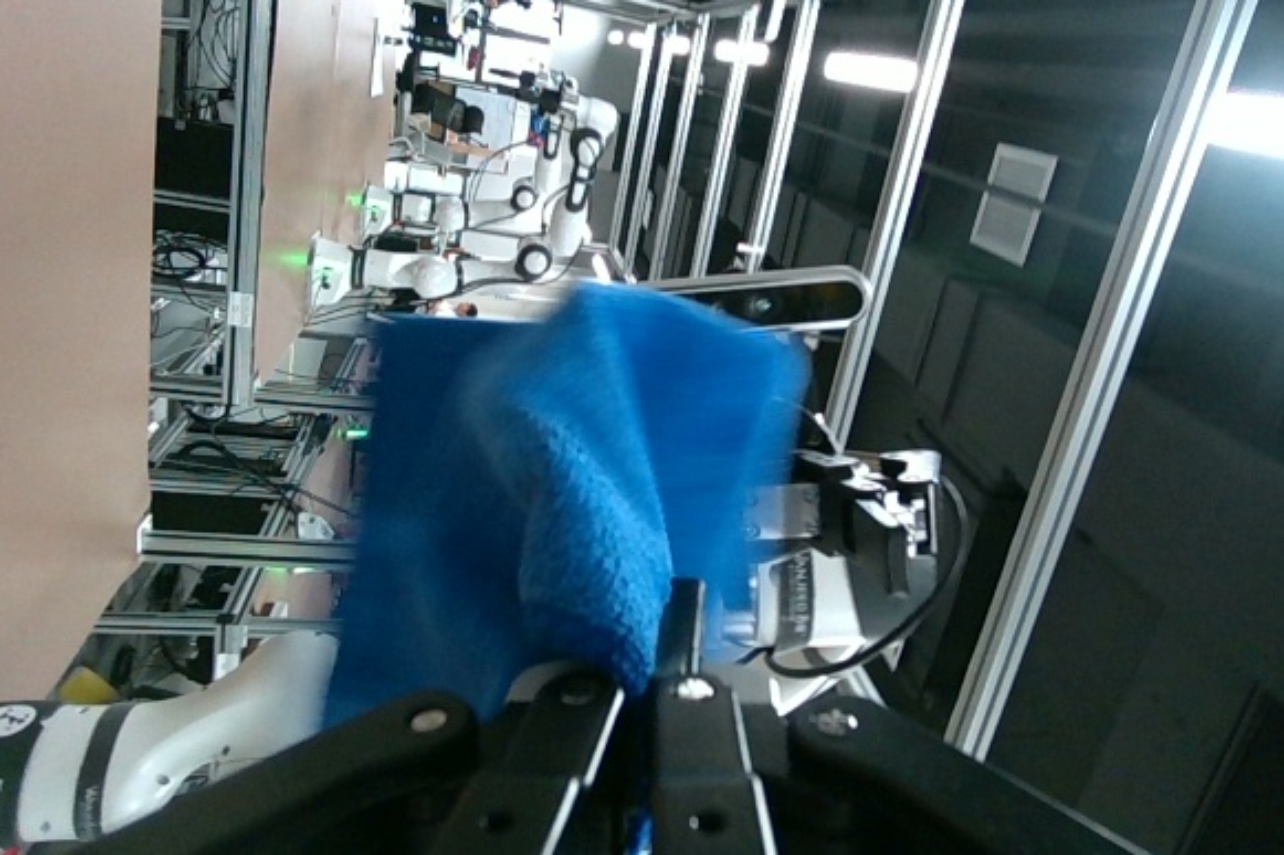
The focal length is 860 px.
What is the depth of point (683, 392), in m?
0.17
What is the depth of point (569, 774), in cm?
9.3
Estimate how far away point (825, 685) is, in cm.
37.5
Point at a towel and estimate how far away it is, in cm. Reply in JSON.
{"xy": [566, 465], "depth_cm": 13.9}
